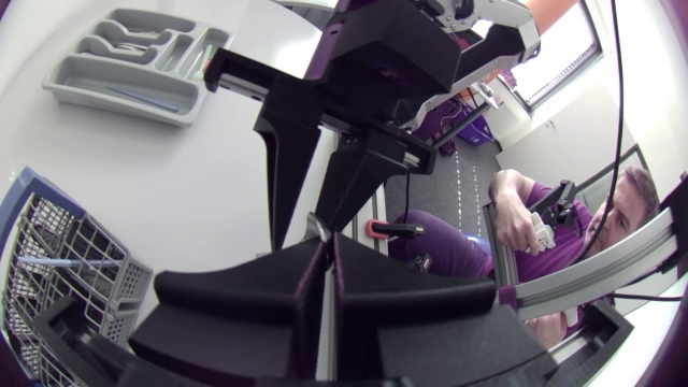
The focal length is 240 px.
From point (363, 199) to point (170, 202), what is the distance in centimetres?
28.3

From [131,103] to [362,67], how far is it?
35.8cm

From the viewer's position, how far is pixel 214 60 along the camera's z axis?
10.7 cm

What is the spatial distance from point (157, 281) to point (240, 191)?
32.2cm

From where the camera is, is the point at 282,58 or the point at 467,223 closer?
the point at 282,58

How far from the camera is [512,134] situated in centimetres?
292.4

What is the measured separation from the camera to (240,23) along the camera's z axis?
1.757 feet

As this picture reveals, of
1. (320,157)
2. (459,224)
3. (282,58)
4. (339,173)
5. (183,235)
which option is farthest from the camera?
(459,224)

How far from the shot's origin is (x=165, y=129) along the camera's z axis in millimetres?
321

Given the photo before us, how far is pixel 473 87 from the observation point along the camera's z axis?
1.366 m

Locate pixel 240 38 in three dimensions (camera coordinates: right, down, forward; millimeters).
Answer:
(-232, -341, 505)

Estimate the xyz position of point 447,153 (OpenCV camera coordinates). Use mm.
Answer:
(1078, -210, 2130)

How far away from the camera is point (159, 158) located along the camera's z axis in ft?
0.976

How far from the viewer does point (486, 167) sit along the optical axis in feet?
8.551

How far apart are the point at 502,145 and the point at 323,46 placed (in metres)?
3.952

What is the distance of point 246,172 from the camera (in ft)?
1.190

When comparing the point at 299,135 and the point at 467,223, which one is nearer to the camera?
the point at 299,135

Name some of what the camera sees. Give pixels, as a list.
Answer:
- organizer (130, 65)
